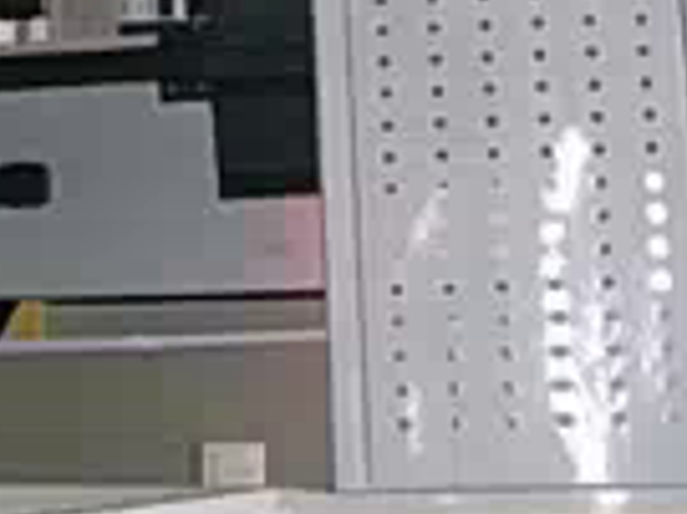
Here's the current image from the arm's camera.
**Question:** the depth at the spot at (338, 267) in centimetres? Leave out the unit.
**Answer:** 54.2

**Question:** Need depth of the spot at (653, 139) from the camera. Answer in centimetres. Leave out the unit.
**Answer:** 56.3

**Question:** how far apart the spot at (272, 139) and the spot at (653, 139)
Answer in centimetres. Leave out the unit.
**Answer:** 101.6

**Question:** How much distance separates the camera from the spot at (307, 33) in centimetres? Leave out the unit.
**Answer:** 147.9

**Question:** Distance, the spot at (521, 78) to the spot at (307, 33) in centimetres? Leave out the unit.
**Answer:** 95.2

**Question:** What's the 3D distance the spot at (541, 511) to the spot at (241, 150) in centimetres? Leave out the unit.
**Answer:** 107.2

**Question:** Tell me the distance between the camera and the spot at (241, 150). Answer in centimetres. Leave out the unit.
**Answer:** 154.7

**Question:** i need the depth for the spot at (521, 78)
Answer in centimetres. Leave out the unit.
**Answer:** 56.1

